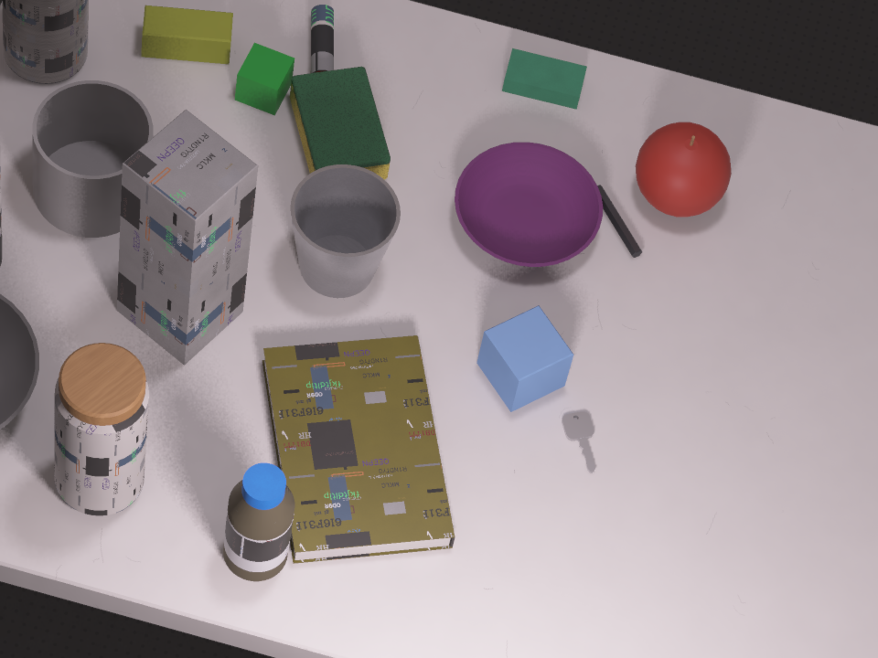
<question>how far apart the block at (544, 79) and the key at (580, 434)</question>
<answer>About 0.32 metres.</answer>
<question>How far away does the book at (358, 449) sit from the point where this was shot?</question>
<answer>About 2.24 metres.</answer>
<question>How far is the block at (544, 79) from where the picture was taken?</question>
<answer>About 2.44 metres.</answer>
